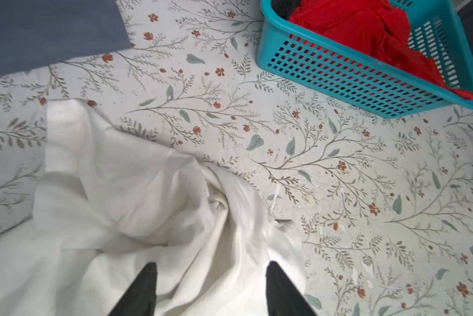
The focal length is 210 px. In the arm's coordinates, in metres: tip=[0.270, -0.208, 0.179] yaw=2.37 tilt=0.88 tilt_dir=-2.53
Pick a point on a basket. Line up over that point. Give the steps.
Basket: pixel (303, 56)
Where the gripper would land: (183, 263)
Gap right in the picture: about 0.168 m
Gap up in the picture: about 0.253 m
Picture right, in the arm's axes = (cos(yaw), sin(yaw)) = (cos(2.37), sin(2.37)) = (-0.717, 0.697)
Picture up, in the arm's axes = (-sin(yaw), cos(yaw)) = (-0.697, -0.717)
Move = gap right * picture right + gap up * picture up = 0.168 * (-0.717, 0.697) + 0.253 * (-0.697, -0.717) = (-0.297, -0.064) m
Target = tip + move = (0.270, -0.208) + (-0.297, -0.064) = (-0.027, -0.272) m
Distance to move = sqrt((-0.297)^2 + (-0.064)^2) = 0.304 m
Lined up to begin with (within 0.02 m)? 0.304 >= 0.02, so no
